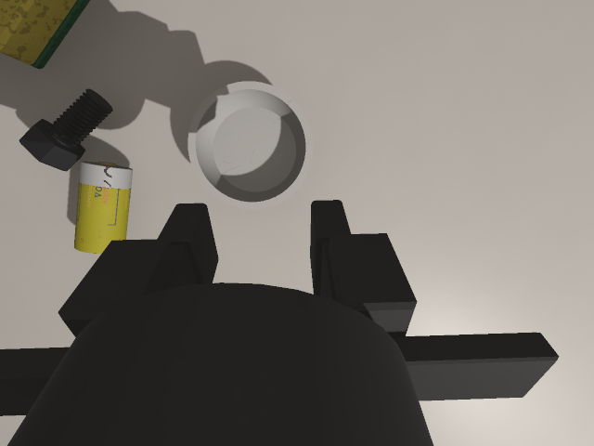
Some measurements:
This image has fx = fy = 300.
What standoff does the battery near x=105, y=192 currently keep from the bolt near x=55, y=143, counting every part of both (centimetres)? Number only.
0.3

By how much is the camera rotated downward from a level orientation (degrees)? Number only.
81

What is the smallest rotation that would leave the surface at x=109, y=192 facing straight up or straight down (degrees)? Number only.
37

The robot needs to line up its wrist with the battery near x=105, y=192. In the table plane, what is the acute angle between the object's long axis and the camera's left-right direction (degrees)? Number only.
80

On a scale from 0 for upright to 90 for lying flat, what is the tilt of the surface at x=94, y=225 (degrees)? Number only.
78

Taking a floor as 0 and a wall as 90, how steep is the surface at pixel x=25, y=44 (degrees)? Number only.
90

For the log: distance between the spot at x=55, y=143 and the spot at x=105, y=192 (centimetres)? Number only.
3.6

